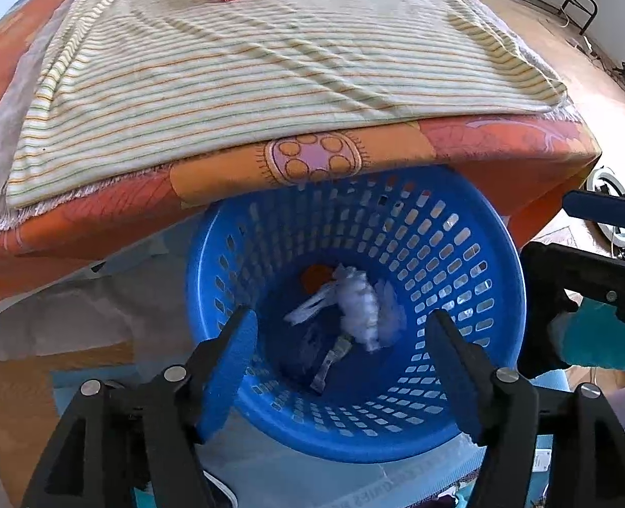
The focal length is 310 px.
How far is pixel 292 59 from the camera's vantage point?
18.7cm

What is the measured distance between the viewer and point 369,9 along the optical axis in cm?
23.2

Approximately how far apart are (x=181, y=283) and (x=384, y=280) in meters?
0.303

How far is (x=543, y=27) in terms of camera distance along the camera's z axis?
1107mm

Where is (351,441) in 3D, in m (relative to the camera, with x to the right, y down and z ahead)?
(0.022, 0.119, 0.168)

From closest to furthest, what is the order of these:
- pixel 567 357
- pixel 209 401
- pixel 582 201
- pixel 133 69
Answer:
1. pixel 209 401
2. pixel 582 201
3. pixel 133 69
4. pixel 567 357

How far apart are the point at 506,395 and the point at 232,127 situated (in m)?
0.179

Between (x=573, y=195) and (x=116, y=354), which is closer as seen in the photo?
(x=573, y=195)

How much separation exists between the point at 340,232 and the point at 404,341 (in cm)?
17.1

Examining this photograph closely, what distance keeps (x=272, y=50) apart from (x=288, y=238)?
21.3 centimetres

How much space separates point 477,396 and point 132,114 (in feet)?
0.732

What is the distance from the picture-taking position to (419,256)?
340 millimetres

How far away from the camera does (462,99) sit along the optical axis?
0.202m

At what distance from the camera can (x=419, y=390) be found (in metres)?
0.273

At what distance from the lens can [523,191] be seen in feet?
1.055

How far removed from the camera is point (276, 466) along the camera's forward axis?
1.178ft

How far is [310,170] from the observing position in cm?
16.7

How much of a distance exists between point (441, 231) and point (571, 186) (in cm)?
24.1

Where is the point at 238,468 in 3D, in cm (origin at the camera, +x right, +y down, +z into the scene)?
(-11.0, 30.4, 35.2)

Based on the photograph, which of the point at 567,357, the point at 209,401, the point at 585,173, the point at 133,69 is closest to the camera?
the point at 209,401

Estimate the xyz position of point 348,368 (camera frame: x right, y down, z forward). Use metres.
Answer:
(0.046, 0.155, 0.396)

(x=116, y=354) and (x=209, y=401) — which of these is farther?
(x=116, y=354)

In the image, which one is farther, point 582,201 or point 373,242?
point 373,242
